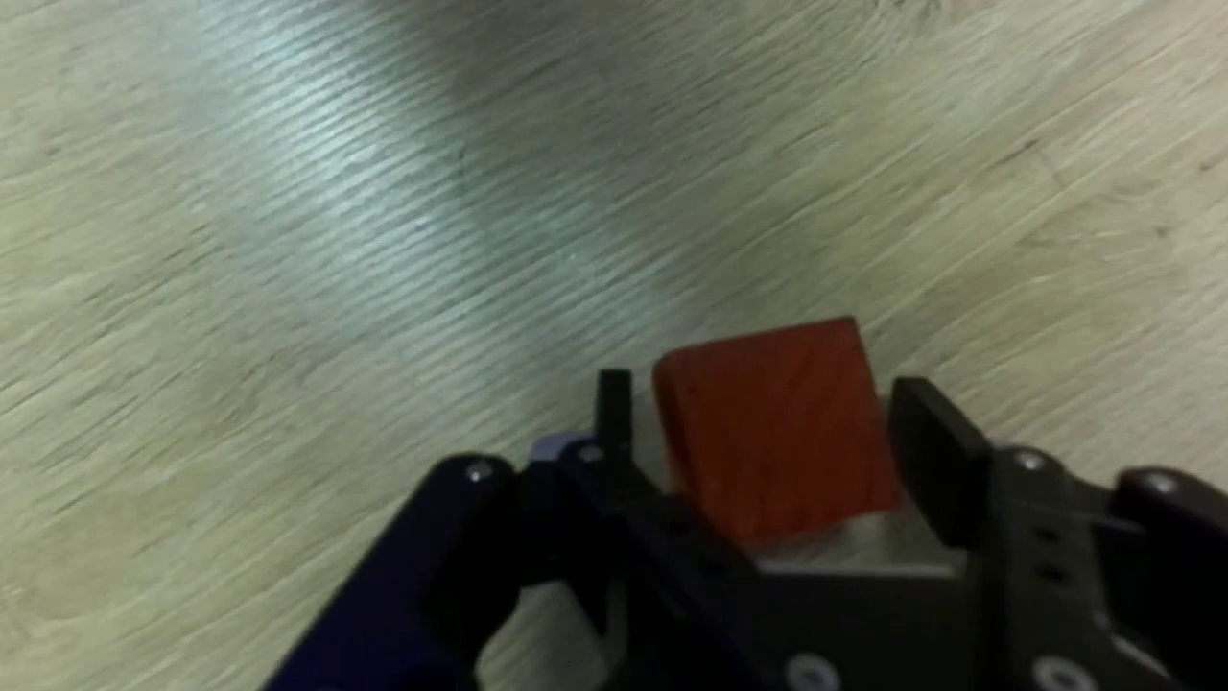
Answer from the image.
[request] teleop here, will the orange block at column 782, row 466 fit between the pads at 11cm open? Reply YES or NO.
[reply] YES
